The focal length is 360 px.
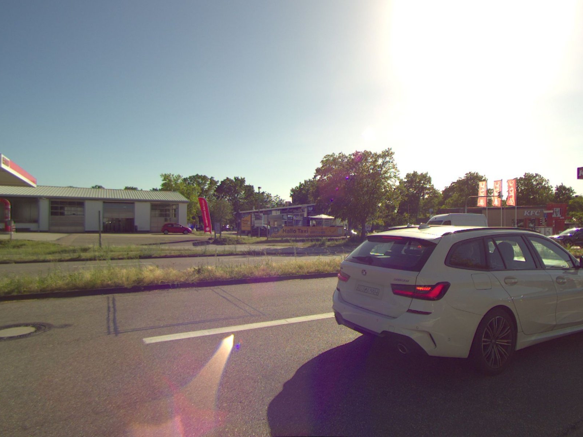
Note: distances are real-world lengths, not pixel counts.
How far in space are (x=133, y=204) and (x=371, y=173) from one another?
37173mm

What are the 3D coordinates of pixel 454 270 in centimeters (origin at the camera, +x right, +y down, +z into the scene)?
(161, 50, 344)

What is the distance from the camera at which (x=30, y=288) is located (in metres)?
7.25

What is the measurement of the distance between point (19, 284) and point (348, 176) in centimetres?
2796

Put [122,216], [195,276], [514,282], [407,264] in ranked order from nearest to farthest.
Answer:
[407,264], [514,282], [195,276], [122,216]

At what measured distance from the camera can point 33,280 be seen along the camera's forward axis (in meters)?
7.41

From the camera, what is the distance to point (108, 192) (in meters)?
53.7

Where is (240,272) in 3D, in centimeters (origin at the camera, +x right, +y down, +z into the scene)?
(-128, 132, 918)

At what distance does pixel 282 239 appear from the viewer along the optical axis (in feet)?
109

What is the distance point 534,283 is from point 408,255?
5.29 ft

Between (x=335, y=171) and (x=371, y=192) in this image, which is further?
(x=335, y=171)

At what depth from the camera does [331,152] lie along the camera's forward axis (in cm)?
3135

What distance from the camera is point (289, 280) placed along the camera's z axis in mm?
8921

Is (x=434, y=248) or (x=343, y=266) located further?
(x=343, y=266)

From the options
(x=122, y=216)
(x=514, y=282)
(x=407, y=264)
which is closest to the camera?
(x=407, y=264)

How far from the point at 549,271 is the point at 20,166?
41556mm

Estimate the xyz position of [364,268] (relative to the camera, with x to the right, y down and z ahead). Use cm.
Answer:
(77, 51, 374)

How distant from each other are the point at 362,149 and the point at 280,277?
82.4 ft

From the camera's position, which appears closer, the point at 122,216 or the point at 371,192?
the point at 371,192

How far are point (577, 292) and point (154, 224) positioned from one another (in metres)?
55.6

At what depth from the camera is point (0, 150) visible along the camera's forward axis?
2766 cm

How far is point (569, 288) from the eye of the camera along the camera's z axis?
4106mm

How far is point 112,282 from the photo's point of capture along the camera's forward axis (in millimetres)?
7846
